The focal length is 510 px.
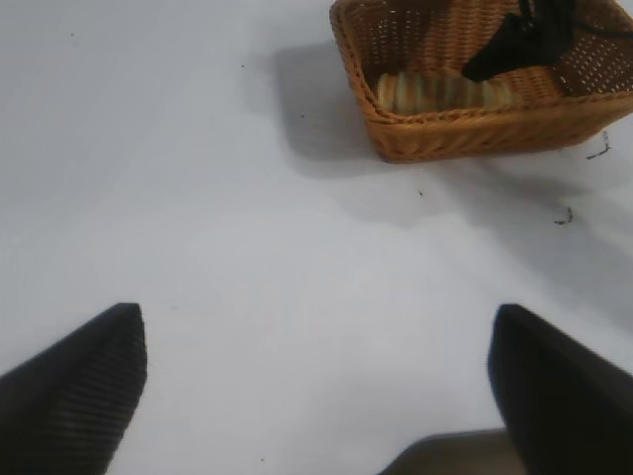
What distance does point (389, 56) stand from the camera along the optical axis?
491 mm

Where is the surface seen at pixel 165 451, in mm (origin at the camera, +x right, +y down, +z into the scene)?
(-92, 134, 302)

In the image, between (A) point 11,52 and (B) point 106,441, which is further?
(A) point 11,52

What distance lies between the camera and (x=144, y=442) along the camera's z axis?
30.5cm

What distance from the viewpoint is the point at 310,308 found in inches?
14.08

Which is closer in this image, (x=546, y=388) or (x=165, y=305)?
(x=546, y=388)

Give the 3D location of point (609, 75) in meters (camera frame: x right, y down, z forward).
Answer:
(0.242, -0.126, 0.435)

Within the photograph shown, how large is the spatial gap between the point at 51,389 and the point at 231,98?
0.43 metres

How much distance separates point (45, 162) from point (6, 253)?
88mm

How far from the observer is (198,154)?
438mm

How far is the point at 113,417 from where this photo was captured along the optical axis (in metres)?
0.11

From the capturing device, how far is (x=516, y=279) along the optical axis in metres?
0.38

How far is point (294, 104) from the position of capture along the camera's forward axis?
1.574 ft

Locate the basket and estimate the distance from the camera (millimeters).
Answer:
(465, 134), 393 millimeters

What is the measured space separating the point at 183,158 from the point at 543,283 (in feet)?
0.99

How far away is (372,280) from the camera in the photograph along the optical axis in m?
0.37

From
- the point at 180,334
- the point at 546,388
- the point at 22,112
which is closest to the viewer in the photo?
the point at 546,388

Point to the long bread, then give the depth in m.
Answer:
[440,91], 0.456 m

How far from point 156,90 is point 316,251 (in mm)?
233
